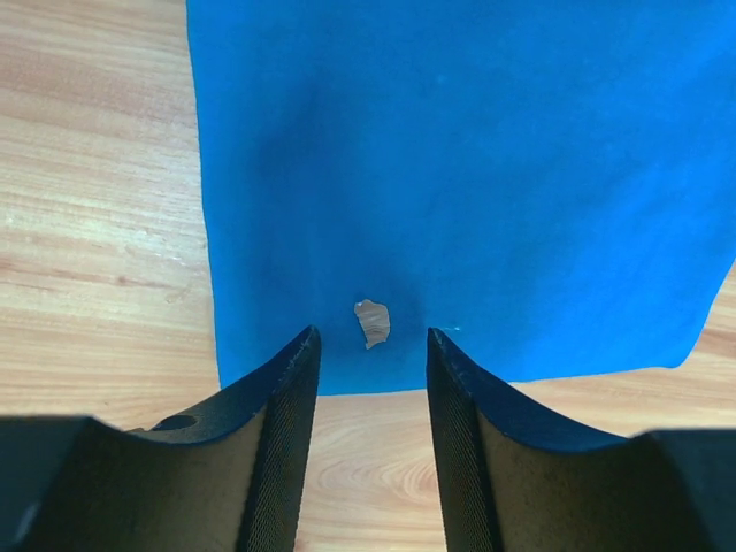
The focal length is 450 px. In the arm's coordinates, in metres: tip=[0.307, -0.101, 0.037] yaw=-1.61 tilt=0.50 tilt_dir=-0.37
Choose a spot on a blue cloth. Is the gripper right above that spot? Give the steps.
Blue cloth: at (507, 171)
Spot straight below the gripper: (366, 324)
Offset right in the image ≈ 0.045 m
Offset up in the image ≈ 0.053 m
Image right, in the arm's axes = (cos(yaw), sin(yaw)) = (cos(-1.61), sin(-1.61)) = (-0.039, -0.999)
Image up, in the arm's axes = (-sin(yaw), cos(yaw)) = (0.999, -0.039)
Move = offset right * image right + offset up * image up = 0.045 * (-0.039, -0.999) + 0.053 * (0.999, -0.039) = (0.051, -0.047) m
Target = tip + move = (0.307, -0.101) + (0.051, -0.047) = (0.358, -0.148) m
Length of the move = sqrt(0.051^2 + (-0.047)^2) = 0.069 m
Lined up (within 0.02 m)? 0.069 >= 0.02, so no
